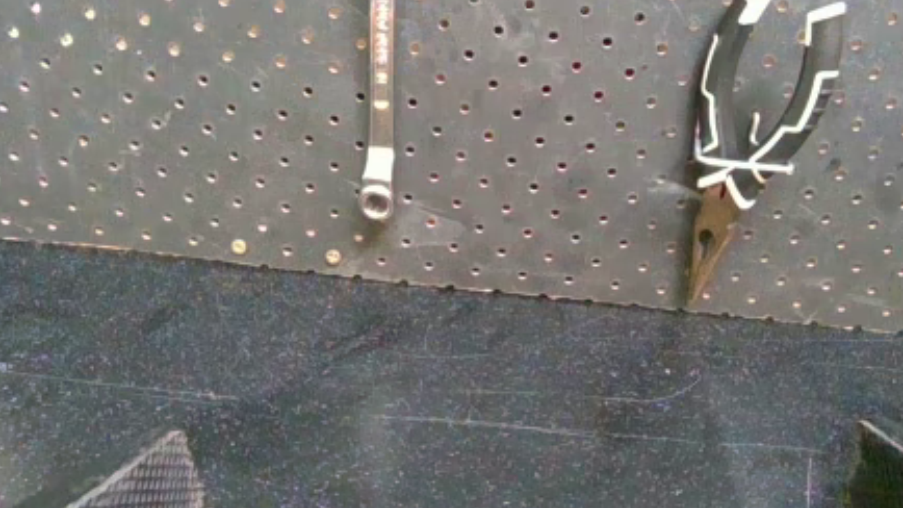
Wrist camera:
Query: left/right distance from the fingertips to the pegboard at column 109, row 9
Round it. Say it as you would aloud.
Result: left eight inches
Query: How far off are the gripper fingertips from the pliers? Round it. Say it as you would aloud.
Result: ten inches
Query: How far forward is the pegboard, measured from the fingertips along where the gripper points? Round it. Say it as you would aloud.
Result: ten inches
